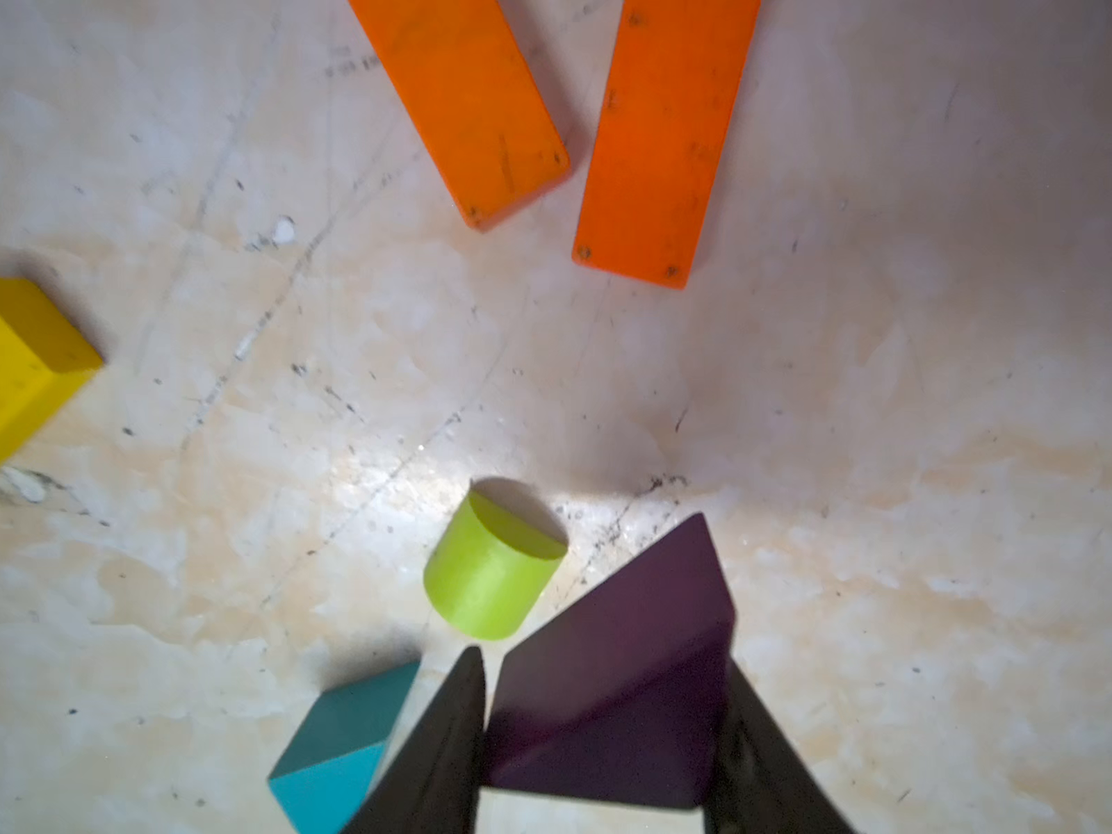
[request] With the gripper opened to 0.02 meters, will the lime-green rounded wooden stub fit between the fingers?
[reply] No.
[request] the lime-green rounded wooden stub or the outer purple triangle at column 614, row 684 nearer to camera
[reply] The outer purple triangle.
